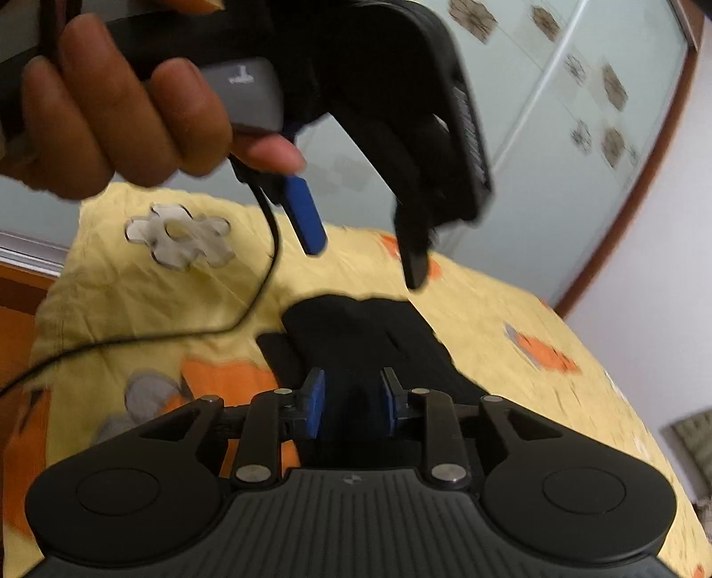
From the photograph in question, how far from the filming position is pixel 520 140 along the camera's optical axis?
29.33 inches

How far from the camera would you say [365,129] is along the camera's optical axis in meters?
0.10

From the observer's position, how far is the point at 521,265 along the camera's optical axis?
1.09 m

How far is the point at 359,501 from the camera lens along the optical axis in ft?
0.16

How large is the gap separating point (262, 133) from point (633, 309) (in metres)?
1.50

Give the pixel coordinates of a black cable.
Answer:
(277,241)

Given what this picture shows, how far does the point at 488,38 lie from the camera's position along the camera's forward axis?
1.760 ft

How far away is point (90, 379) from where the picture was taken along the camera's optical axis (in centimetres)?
12.9

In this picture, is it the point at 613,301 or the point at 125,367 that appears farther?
the point at 613,301

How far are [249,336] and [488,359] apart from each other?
26.2cm

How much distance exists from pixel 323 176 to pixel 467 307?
0.42 meters

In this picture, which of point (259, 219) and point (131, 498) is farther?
point (259, 219)

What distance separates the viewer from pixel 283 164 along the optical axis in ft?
0.35

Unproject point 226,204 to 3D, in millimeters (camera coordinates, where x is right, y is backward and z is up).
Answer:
(-141, -344, 105)

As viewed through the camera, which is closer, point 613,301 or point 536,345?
point 536,345

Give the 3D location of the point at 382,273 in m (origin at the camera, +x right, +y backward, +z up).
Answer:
(0.034, -0.377, 0.028)

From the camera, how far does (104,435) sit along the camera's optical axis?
0.371 feet

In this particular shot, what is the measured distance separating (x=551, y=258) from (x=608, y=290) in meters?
0.34
